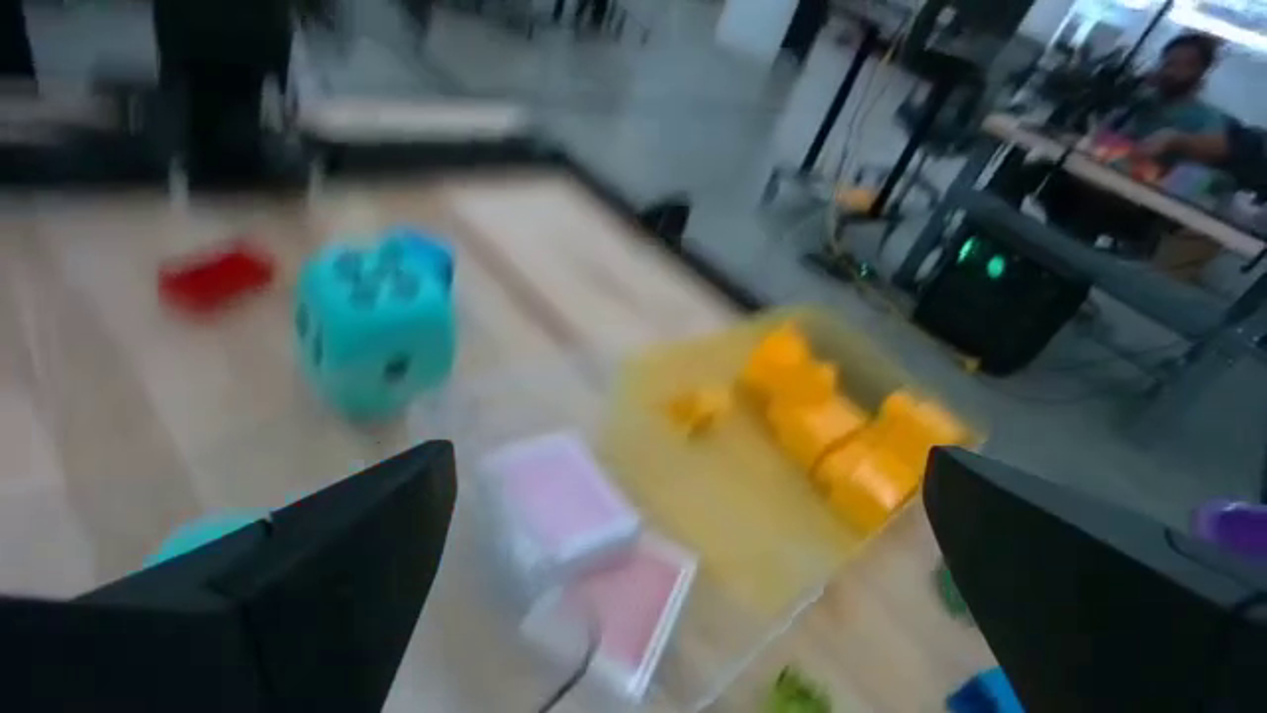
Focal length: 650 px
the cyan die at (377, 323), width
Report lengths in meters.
0.097 m
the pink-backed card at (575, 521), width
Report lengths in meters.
0.061 m
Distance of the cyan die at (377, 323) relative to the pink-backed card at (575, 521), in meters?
0.160 m
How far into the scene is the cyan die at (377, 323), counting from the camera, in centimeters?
36.9 cm
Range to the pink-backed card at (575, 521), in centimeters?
34.7 cm
